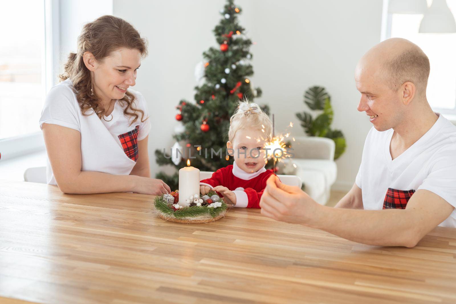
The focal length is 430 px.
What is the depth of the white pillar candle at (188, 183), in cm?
136.6
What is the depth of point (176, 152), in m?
3.666
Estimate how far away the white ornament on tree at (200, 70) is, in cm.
367.4
